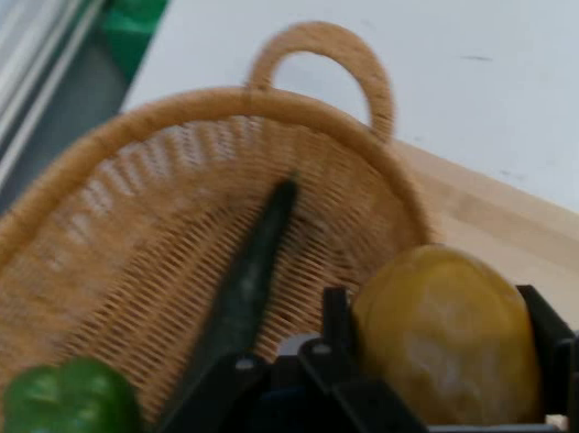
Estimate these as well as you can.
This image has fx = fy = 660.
Given the green pepper located at (68, 415) and the fruit located at (449, 337), return the one closer to the camera.

The fruit.

i need the depth for point (120, 221)
In centimetres, please. A rough figure will do.

47 cm.

how far away is the cucumber located at (247, 284) from the camera in this shot
In centimetres, please. A rough figure will do.

41 cm.

